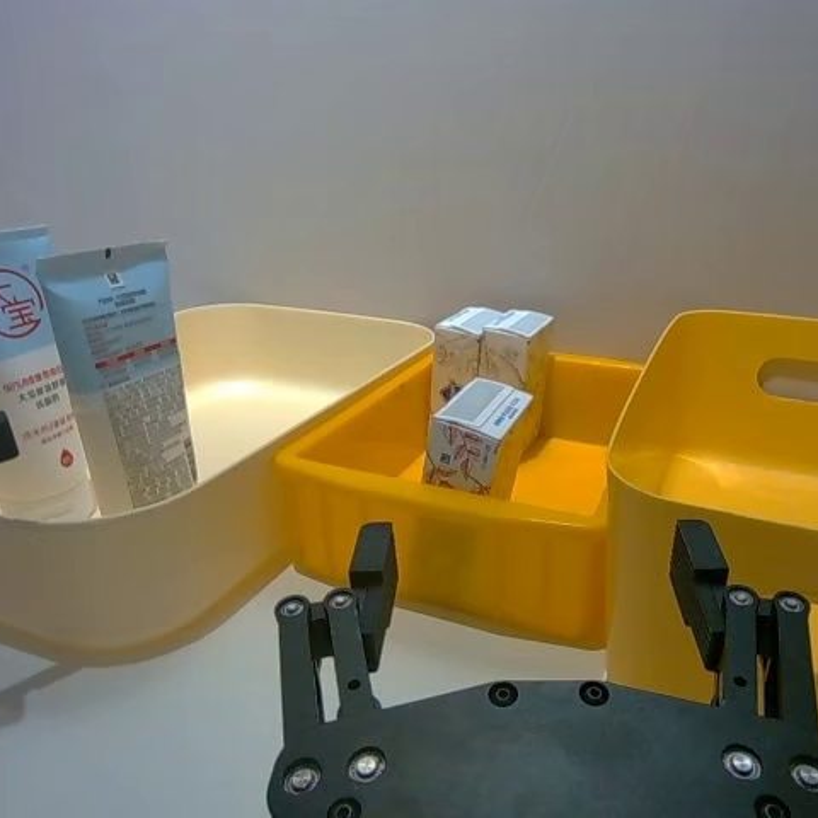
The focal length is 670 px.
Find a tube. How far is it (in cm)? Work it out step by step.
Pixel: (109, 305)
Edge pixels: (69, 388), (179, 368)
Size in pixels = sqrt((179 - 69)^2 + (388 - 368)^2) = 112 px
Actual size ≈ 5.5 cm
Distance from the camera = focal length * actual size / size in pixels = 670 * 5.5 / 112 = 32.9 cm
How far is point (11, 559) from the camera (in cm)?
28.8
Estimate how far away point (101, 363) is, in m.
0.317
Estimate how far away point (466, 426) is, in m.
0.312
